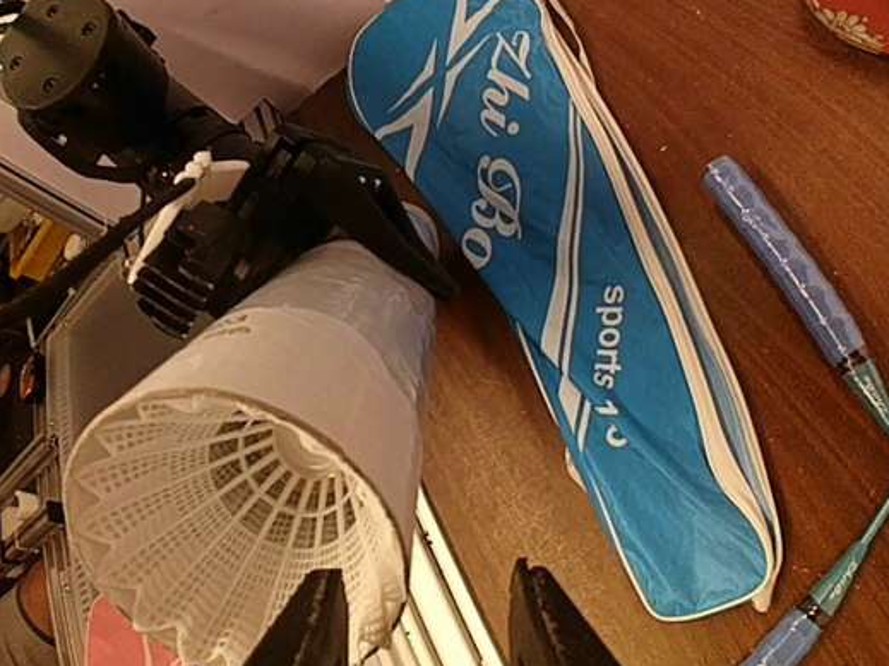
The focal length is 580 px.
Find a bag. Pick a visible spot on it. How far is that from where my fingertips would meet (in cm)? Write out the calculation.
Where the fingertips would meet: pixel (427, 595), depth ≈ 9.2 cm
Bag: pixel (468, 86), depth ≈ 51.5 cm
Forward = object depth - fingertip depth = 51.5 - 9.2 = 42.3 cm
Right of the fingertips ≈ 4.5 cm
Down from the fingertips ≈ -23.7 cm
Distance = √(forward² + right² + down²) = √(42.3² + 4.5² + (-23.7)²) = 48.7 cm
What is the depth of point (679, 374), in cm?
33.1
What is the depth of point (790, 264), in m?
0.300
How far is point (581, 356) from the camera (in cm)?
35.8
